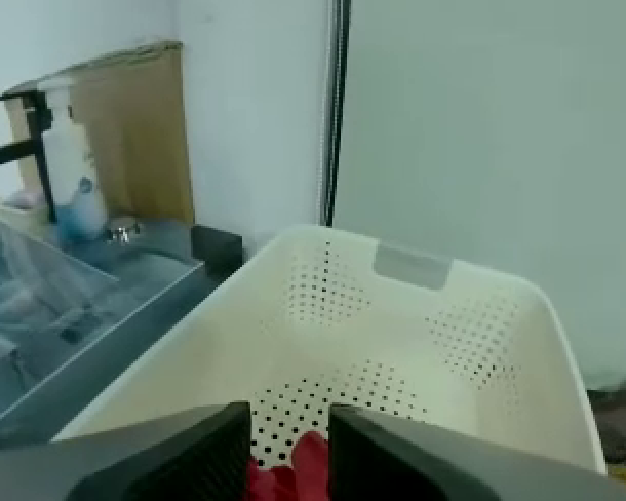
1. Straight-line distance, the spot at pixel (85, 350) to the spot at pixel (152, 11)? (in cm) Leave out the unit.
39
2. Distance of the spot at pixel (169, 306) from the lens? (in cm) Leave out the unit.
24
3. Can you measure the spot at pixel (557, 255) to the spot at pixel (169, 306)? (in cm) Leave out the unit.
55
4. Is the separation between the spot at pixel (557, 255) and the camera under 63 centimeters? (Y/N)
Y
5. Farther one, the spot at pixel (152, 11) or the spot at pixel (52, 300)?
spot at pixel (152, 11)
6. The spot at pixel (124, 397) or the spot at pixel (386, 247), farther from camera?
spot at pixel (386, 247)
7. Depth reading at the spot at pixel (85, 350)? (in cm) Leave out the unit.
17
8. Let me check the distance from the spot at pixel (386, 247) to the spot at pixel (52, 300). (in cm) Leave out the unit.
31
